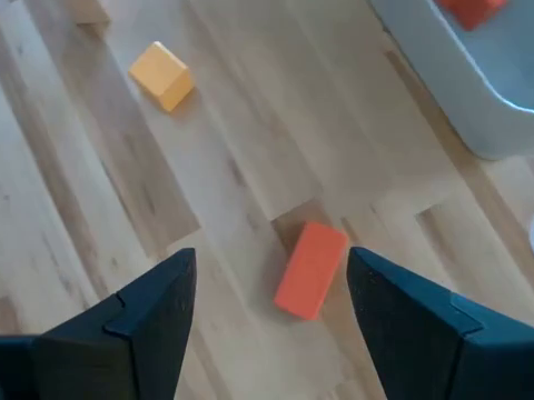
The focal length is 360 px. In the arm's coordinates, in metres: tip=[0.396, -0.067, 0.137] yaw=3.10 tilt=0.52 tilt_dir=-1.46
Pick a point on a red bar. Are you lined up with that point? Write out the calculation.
Red bar: pixel (310, 268)
Spot straight below the gripper: (273, 259)
Gap right in the image ≈ 0.023 m
Gap up in the image ≈ -0.006 m
Image right, in the arm's axes = (cos(yaw), sin(yaw)) = (cos(3.10), sin(3.10)) = (-0.999, 0.042)
Image up, in the arm's axes = (-sin(yaw), cos(yaw)) = (-0.042, -0.999)
Move = gap right · image right + gap up · image up = 0.023 · (-0.999, 0.042) + (-0.006) · (-0.042, -0.999) = (-0.023, 0.007) m
New position = tip + move = (0.396, -0.067) + (-0.023, 0.007) = (0.373, -0.060) m
Length of the move = √((-0.023)² + 0.007²) = 0.024 m
Lined up (within 0.02 m)? 0.024 ≥ 0.02, so no
